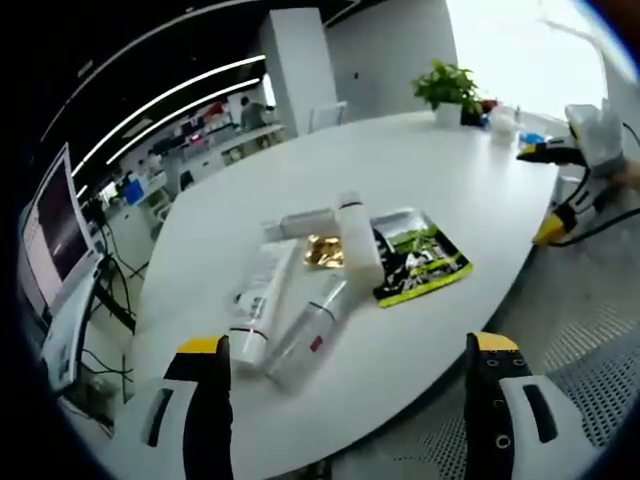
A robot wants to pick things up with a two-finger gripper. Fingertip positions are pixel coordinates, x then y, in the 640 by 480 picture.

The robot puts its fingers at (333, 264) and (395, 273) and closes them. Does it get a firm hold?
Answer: Yes

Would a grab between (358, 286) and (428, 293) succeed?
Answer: No

